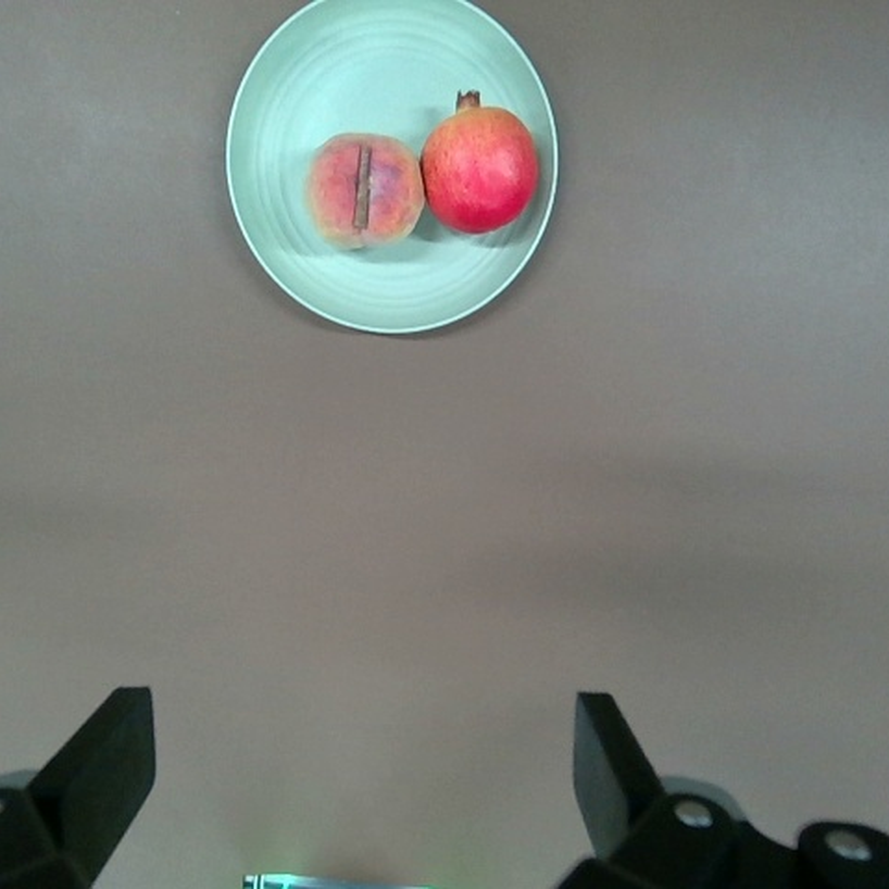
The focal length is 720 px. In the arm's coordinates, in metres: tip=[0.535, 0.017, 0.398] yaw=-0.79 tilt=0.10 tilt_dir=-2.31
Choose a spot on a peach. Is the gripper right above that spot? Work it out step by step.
Peach: at (365, 195)
Where the gripper would land: (395, 414)
Error right in the picture ≈ -0.013 m
Error up in the picture ≈ 0.153 m
Picture right, in the arm's axes = (cos(yaw), sin(yaw)) = (cos(-0.79), sin(-0.79)) = (0.704, -0.710)
Picture up, in the arm's axes = (-sin(yaw), cos(yaw)) = (0.710, 0.704)
Move = error right × picture right + error up × picture up = -0.013 × (0.704, -0.710) + 0.153 × (0.710, 0.704) = (0.099, 0.117) m
New position = tip + move = (0.535, 0.017) + (0.099, 0.117) = (0.634, 0.134) m
Distance to move = √(0.099² + 0.117²) = 0.153 m
Lined up (within 0.02 m)? 0.153 ≥ 0.02, so no
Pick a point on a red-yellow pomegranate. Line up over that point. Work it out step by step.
Red-yellow pomegranate: at (480, 171)
Where the gripper would land: (395, 414)
Error right in the picture ≈ 0.058 m
Error up in the picture ≈ 0.166 m
Picture right, in the arm's axes = (cos(yaw), sin(yaw)) = (cos(-0.79), sin(-0.79)) = (0.704, -0.710)
Picture up, in the arm's axes = (-sin(yaw), cos(yaw)) = (0.710, 0.704)
Move = error right × picture right + error up × picture up = 0.058 × (0.704, -0.710) + 0.166 × (0.710, 0.704) = (0.159, 0.076) m
New position = tip + move = (0.535, 0.017) + (0.159, 0.076) = (0.694, 0.093) m
Distance to move = √(0.159² + 0.076²) = 0.176 m
Lined up already (within 0.02 m)? 0.176 ≥ 0.02, so no
